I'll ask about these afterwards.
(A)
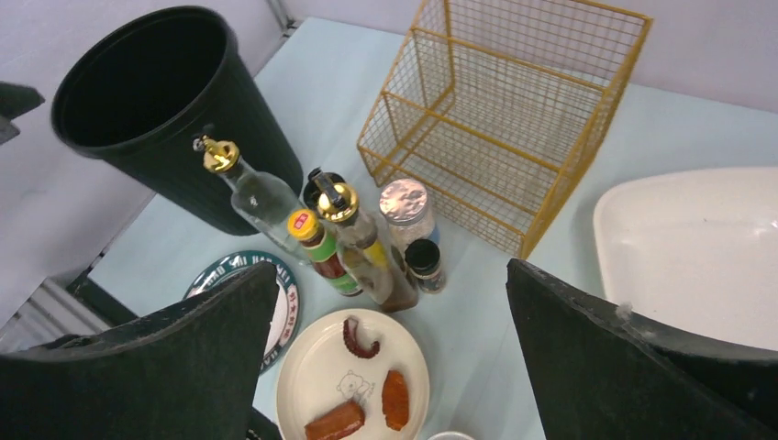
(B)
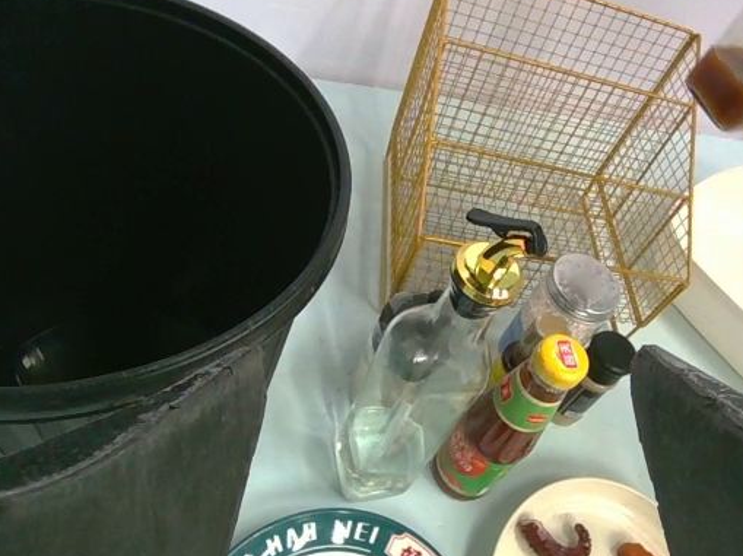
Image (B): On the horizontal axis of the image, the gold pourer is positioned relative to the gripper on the right.
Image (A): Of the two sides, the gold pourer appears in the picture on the left.
